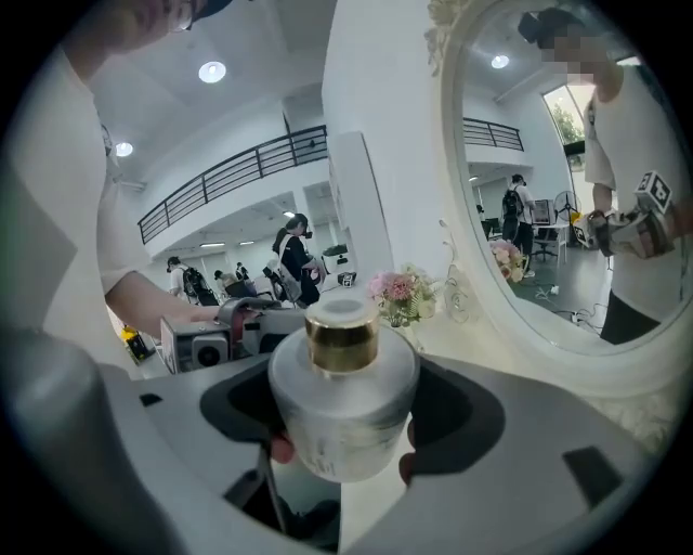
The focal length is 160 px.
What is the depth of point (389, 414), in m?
0.067
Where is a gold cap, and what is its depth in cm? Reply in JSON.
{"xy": [340, 326], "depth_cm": 6.8}
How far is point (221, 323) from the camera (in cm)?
12.7
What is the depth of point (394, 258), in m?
1.052
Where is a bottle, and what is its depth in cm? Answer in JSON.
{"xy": [344, 374], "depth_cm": 7.3}
